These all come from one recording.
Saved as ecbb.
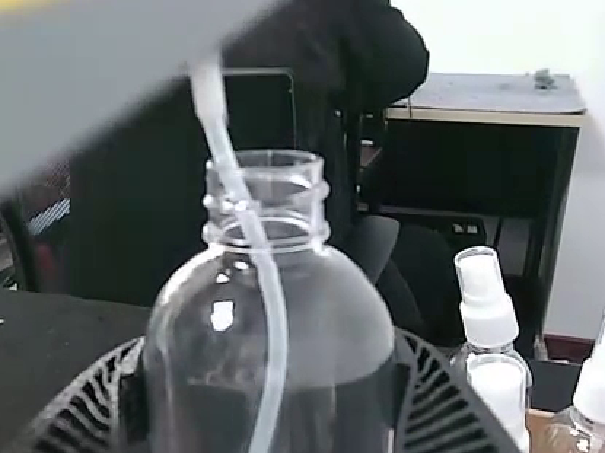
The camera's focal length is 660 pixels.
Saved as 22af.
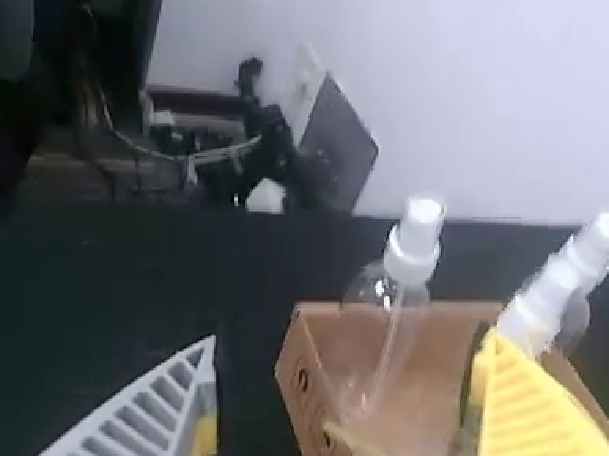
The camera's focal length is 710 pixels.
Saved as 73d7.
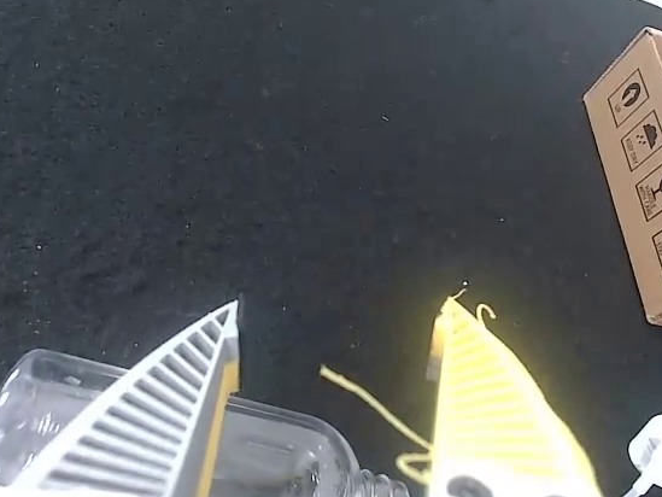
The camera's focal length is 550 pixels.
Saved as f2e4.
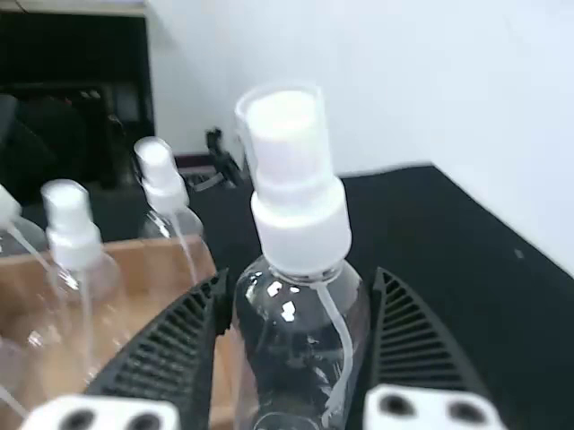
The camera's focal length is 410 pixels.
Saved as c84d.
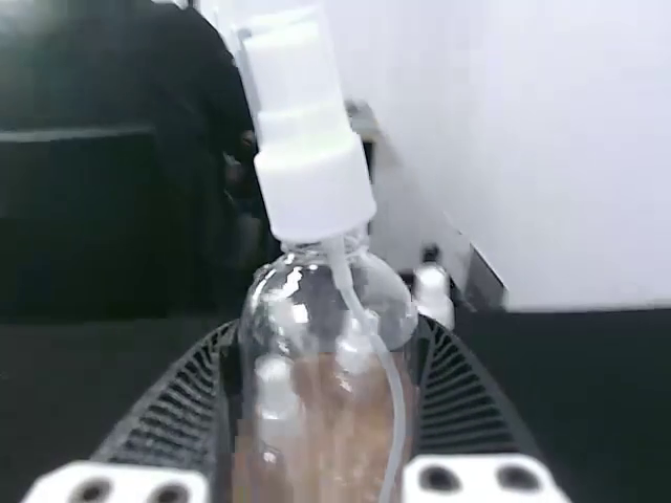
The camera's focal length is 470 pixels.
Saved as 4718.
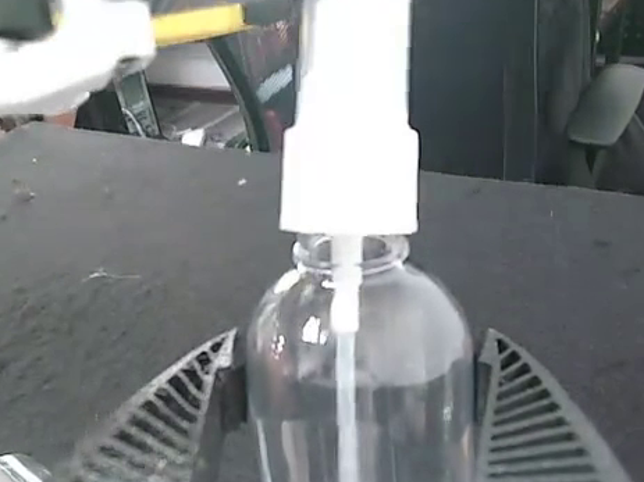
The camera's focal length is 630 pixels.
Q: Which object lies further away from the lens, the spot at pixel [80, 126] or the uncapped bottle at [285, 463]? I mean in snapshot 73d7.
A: The spot at pixel [80, 126] lies farther out.
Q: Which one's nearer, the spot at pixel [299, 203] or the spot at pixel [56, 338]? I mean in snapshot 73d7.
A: It looks like the spot at pixel [56, 338] is nearer.
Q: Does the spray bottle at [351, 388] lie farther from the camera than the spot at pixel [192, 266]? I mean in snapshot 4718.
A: No.
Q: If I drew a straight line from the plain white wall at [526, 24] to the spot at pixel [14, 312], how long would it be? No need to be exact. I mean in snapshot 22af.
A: It's about 80 centimeters.
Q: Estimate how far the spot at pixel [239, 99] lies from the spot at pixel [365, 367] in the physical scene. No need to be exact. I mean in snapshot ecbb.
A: Estimated: 57 centimeters.
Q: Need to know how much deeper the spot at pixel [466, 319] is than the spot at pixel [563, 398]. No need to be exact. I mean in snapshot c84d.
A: 9 centimeters more distance.
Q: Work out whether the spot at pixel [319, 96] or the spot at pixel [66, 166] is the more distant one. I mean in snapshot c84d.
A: The spot at pixel [66, 166].
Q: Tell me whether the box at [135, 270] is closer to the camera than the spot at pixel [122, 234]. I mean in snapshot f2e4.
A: Yes.
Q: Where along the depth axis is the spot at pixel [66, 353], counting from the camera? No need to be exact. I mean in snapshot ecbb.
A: Depth: 44 centimeters.
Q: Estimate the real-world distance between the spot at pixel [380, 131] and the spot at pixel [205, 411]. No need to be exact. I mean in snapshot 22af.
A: ~124 centimeters
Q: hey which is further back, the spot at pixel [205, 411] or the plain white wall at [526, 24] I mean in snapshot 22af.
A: The plain white wall at [526, 24] is the farther one.
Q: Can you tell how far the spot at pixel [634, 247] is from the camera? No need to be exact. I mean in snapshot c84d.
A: Roughly 77 centimeters from the viewpoint.
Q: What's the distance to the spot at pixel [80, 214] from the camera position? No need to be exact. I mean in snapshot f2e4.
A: Estimated at 21 centimeters.
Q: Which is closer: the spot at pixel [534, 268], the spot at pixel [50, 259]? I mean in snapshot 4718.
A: The spot at pixel [534, 268] is in front.
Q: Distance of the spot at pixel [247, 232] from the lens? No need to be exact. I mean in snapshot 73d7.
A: 22 centimeters.
